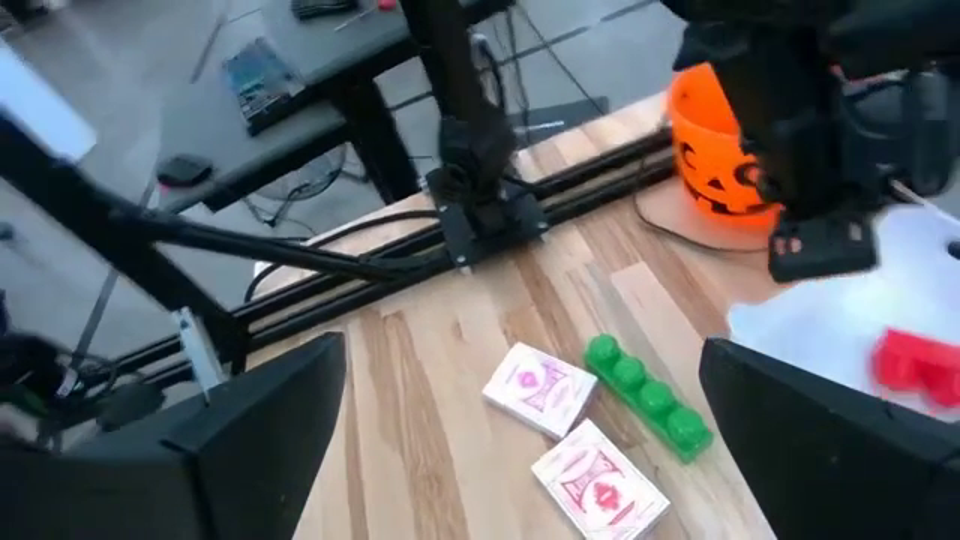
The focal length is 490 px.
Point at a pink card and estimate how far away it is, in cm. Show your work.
Location: (537, 387)
Endpoints: (499, 366), (581, 410)
Span in pixels = sqrt((581 - 499)^2 + (410 - 366)^2) = 93 px
Actual span: about 9.1 cm
Depth = focal length * actual span / span in pixels = 490 * 9.1 / 93 = 47.9 cm
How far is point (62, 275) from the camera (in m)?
2.595
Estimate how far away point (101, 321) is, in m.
2.224
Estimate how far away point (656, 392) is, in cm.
40.5
